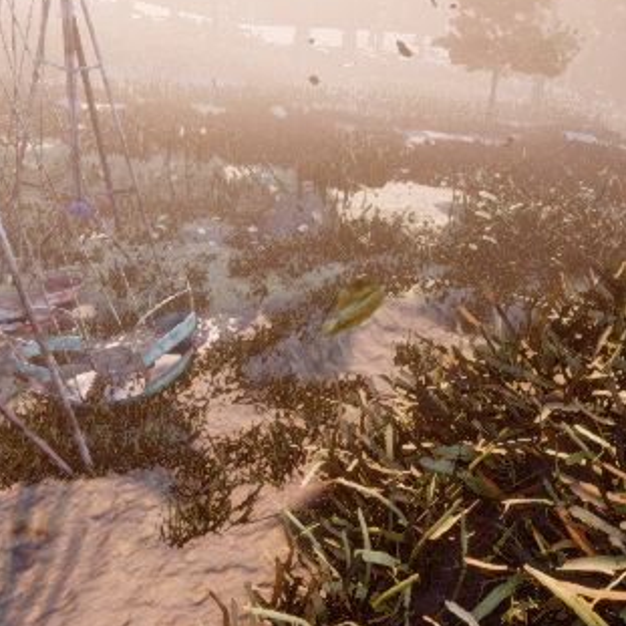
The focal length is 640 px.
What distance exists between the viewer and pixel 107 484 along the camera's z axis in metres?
8.06

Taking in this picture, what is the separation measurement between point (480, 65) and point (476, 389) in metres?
31.7

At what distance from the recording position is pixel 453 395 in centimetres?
596

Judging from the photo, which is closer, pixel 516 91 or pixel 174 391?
pixel 174 391

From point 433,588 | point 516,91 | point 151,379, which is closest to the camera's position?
point 433,588

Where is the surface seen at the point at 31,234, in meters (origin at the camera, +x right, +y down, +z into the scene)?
(-6.57, -1.91, 16.40)

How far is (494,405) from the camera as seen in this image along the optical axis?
20.9ft

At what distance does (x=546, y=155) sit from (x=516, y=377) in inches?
952

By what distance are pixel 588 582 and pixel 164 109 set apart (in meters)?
29.1

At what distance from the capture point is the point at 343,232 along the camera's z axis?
15.7 meters

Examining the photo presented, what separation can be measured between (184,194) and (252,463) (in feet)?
43.0

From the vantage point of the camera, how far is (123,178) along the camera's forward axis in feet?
63.4

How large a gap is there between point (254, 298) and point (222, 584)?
24.5ft

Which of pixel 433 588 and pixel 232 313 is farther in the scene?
pixel 232 313

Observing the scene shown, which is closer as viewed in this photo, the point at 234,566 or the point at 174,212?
the point at 234,566

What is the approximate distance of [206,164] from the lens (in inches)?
808

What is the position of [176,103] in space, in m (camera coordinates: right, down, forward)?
(-6.48, -10.29, 32.36)

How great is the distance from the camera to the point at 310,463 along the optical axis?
820 centimetres

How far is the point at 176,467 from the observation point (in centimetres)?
841

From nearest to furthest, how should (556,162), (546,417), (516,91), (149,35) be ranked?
(546,417) → (556,162) → (149,35) → (516,91)

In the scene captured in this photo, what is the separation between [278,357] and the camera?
435 inches

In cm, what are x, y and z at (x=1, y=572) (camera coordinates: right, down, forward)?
(-311, 263, 719)

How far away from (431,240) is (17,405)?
10309 mm
